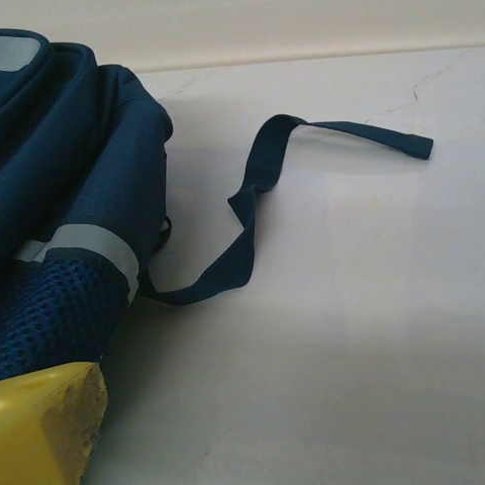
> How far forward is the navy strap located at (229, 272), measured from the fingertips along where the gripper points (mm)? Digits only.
109
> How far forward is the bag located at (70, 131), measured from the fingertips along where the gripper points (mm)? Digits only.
111
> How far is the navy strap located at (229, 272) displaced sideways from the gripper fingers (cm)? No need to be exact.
left: 4
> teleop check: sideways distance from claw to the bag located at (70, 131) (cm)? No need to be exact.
left: 10
